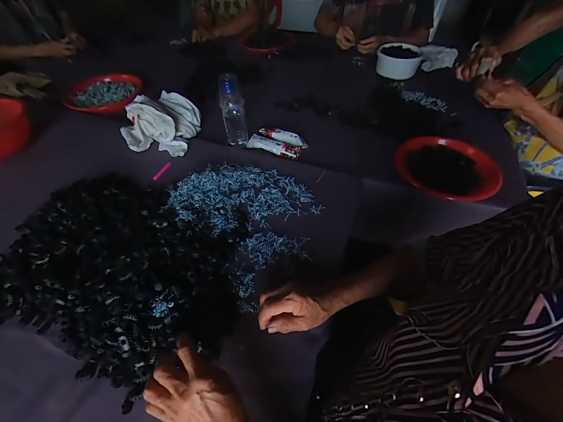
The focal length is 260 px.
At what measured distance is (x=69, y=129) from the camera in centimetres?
77.0

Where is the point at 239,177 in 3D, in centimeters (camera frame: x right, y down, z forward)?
(-10.0, -8.0, 62.6)

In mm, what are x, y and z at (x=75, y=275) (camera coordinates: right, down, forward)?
(-359, 113, 453)

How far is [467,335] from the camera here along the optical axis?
8.21 inches

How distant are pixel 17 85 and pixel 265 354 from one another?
4.208 ft

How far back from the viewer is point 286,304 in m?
0.371

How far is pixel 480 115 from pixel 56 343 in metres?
1.130

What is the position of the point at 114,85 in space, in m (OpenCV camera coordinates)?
(-0.637, -0.481, 0.991)

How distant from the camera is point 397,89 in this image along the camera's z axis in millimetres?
887

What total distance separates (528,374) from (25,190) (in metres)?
0.894

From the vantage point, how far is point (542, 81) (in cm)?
72.3

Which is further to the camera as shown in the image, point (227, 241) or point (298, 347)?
point (227, 241)

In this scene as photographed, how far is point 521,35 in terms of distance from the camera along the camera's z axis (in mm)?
706

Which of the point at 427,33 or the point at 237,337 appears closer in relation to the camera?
the point at 237,337

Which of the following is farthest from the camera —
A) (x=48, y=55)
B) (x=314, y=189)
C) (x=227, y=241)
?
(x=48, y=55)

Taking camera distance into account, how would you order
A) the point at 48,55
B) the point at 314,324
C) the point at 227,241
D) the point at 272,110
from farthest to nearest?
the point at 48,55 → the point at 272,110 → the point at 227,241 → the point at 314,324

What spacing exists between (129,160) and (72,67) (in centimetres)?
93.8

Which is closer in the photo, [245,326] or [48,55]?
[245,326]

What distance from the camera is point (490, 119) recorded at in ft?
2.532

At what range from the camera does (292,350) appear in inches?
15.64

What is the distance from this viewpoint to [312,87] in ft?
3.816

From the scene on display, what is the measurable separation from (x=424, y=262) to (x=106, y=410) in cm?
49.9

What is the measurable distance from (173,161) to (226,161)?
0.465 feet
